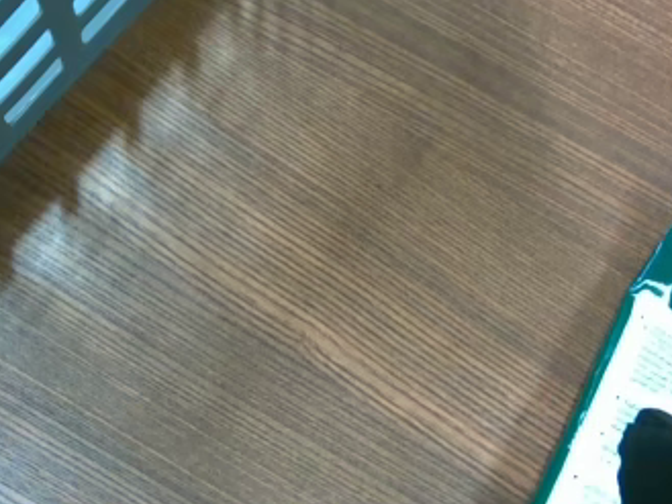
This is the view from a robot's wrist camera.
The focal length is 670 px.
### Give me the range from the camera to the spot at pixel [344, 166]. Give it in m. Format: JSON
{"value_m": 0.270}

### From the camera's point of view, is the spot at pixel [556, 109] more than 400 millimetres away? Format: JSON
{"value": false}

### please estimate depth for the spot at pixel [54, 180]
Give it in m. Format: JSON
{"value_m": 0.250}

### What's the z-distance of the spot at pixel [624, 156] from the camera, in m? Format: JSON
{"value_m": 0.292}

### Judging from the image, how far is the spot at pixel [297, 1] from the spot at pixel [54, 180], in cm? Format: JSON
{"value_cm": 12.6}

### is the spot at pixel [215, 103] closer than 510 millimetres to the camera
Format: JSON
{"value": true}

